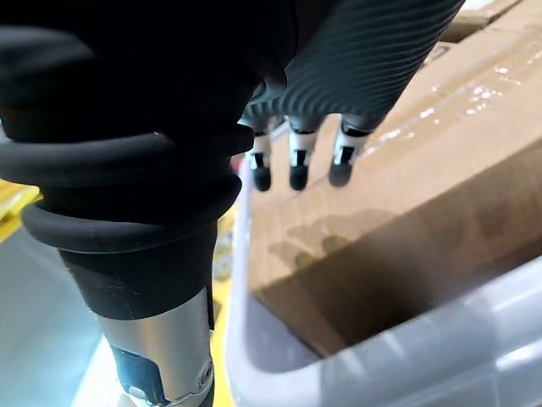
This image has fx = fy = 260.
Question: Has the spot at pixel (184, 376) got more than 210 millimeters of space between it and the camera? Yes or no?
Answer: no

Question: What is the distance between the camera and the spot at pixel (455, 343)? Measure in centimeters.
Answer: roughly 9.9 centimeters

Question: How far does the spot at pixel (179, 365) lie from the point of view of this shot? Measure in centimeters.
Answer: roughly 8.3 centimeters

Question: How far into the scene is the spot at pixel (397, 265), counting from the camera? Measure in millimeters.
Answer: roughly 153 millimeters

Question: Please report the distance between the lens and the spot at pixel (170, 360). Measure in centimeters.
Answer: roughly 8.1 centimeters

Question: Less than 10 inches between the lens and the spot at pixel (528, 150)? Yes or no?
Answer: yes

